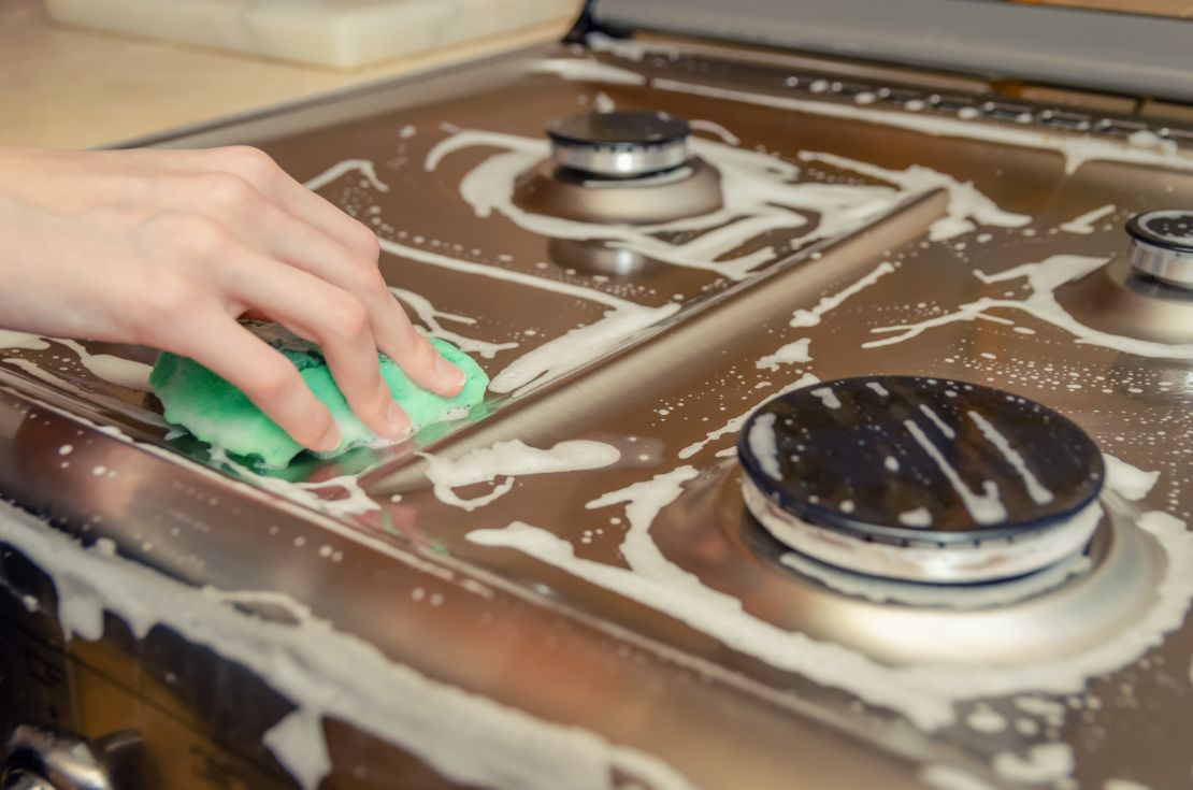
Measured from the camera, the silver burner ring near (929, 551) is 51 centimeters away.
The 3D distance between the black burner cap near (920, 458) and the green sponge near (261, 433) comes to 20 centimeters.
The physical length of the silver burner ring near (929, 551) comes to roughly 9 centimeters.
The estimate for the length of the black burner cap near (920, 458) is 10 centimeters.
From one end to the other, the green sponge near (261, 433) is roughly 10 centimeters.
